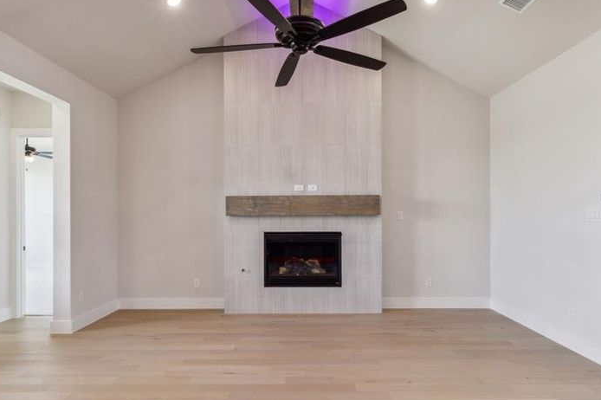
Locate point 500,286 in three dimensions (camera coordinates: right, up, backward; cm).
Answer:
(249, -107, -478)

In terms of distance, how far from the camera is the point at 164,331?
4111mm

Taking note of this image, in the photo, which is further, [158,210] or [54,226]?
[158,210]

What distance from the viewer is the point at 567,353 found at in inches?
132

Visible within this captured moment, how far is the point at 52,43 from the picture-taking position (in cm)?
366

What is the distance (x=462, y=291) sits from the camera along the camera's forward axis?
5.04 metres

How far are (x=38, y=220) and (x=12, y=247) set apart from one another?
5.38m

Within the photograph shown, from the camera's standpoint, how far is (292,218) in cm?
487

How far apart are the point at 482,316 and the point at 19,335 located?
5094mm

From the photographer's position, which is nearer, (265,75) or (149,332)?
(149,332)

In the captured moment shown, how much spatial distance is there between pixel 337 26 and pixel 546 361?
125 inches

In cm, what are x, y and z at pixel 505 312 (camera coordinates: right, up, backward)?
(247, -136, -462)

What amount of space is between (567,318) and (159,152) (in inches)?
195

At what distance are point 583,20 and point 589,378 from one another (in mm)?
2790

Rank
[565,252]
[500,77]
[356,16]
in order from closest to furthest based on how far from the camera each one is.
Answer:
1. [356,16]
2. [565,252]
3. [500,77]

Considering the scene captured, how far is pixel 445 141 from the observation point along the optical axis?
5156mm

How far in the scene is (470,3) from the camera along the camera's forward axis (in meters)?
3.58

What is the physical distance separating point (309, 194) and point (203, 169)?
4.82 feet

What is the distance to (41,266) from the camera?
28.4ft

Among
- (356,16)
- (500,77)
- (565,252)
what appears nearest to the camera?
(356,16)

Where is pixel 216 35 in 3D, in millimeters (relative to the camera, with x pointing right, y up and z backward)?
(-1015, 1978, -4845)

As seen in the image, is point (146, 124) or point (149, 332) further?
point (146, 124)

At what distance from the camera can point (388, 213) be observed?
5.11 m
